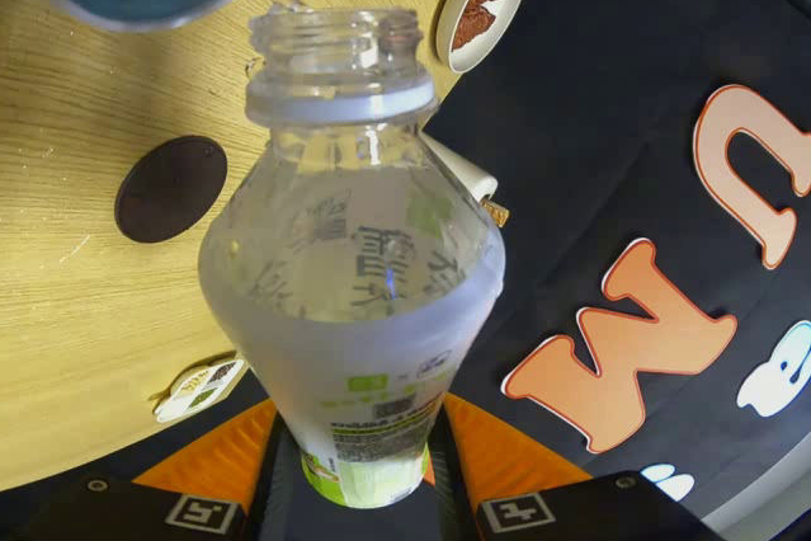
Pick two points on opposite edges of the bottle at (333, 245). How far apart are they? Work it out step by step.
Actual size ≈ 5.7 cm
Opposite edges: (215, 219), (502, 284)
Size in pixels = √((502 − 215)² + (284 − 219)²) = 294 px
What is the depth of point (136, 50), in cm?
17.8
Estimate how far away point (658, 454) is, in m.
0.51
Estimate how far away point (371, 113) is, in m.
0.06
